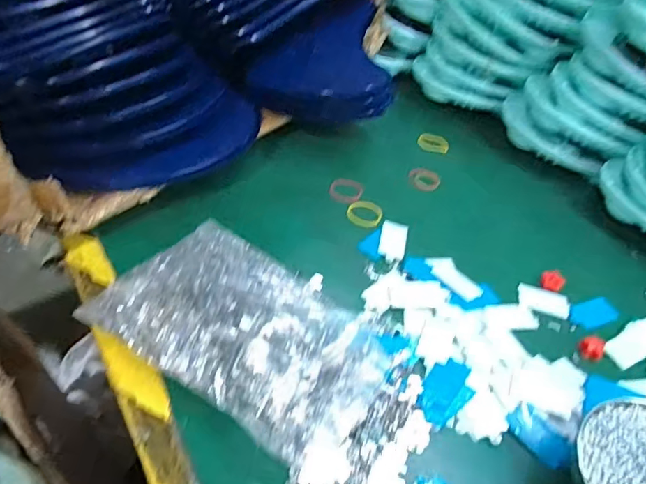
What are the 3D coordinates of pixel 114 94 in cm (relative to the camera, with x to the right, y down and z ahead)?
(-24.6, -17.4, 59.5)

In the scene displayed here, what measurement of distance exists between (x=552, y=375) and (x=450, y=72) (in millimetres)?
528

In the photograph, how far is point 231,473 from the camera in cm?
42.9

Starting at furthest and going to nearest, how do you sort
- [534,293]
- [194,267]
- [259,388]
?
[534,293], [194,267], [259,388]

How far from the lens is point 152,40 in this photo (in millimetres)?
674

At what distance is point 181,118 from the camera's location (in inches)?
24.81

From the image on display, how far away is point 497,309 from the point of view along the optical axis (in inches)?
23.44

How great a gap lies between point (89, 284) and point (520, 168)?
65.6 cm

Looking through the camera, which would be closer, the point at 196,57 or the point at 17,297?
the point at 196,57

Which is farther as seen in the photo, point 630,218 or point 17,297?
point 17,297

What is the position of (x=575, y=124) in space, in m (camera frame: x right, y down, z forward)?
(0.359, -0.167, 0.723)

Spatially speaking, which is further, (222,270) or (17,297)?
(17,297)

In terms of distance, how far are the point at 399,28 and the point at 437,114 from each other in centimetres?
15.8

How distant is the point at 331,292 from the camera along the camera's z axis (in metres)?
0.575

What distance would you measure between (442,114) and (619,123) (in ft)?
0.942

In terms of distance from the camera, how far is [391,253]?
632 millimetres

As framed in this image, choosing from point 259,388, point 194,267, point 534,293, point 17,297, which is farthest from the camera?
point 17,297

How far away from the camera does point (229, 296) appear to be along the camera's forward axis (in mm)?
493

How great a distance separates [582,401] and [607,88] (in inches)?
16.53

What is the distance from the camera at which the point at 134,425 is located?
0.436 meters

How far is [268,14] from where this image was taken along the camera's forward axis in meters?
0.767

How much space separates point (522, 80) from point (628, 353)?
1.373 feet

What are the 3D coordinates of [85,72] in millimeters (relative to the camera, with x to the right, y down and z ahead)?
(-276, -197, 585)
